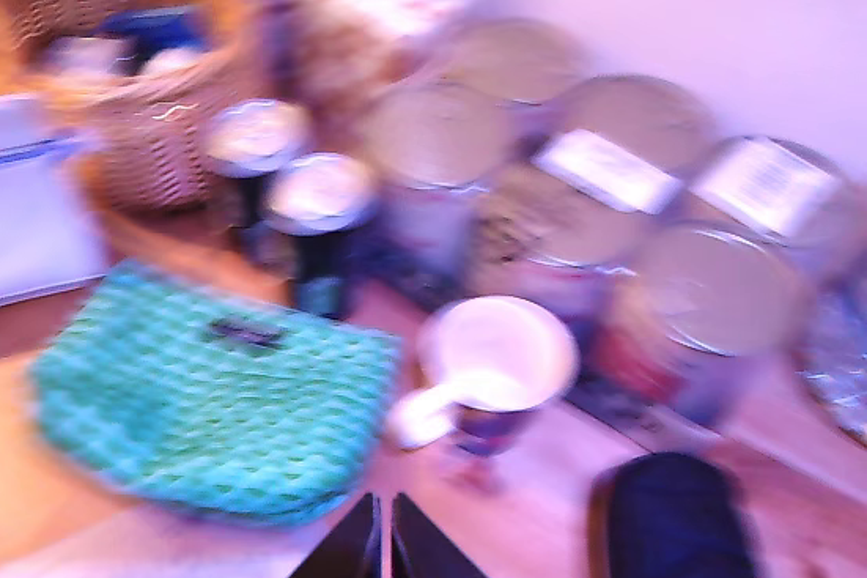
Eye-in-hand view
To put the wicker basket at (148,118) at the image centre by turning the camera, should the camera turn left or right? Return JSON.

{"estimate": "left"}

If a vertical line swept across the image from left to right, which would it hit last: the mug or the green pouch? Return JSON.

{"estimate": "the mug"}

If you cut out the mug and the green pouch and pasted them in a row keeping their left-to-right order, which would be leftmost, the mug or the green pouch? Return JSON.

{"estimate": "the green pouch"}

